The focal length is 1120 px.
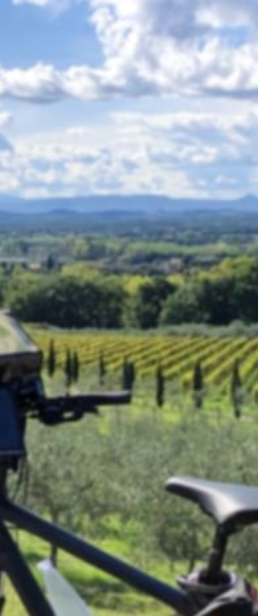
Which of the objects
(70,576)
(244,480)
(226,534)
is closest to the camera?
(226,534)

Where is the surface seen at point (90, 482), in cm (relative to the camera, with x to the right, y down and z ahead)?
(-137, 627, 3980)

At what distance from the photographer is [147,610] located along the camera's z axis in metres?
34.3

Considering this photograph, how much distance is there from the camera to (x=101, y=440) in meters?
47.0

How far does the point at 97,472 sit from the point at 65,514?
244 centimetres

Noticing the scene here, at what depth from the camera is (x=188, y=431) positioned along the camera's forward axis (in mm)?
54031

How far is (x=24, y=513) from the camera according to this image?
315cm

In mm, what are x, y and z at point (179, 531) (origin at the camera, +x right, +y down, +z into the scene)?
(1740, 7740, 38449)

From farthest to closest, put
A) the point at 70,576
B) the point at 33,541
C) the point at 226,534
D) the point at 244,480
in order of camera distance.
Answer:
the point at 244,480 → the point at 70,576 → the point at 33,541 → the point at 226,534

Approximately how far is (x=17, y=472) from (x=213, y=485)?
2.61ft

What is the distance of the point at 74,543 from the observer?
9.76ft

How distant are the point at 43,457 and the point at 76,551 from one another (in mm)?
36733

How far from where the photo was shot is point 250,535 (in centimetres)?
3766

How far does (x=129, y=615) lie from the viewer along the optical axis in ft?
109

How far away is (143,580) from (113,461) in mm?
42176

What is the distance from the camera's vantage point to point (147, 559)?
3945 centimetres

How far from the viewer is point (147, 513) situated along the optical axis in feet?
127

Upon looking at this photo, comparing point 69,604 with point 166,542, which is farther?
point 166,542

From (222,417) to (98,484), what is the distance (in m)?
38.9

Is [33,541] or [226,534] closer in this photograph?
[226,534]

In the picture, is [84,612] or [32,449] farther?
[32,449]

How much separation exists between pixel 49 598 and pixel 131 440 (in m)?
45.3

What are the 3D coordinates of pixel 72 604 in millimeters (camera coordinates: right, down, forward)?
(-154, 806, 3000)
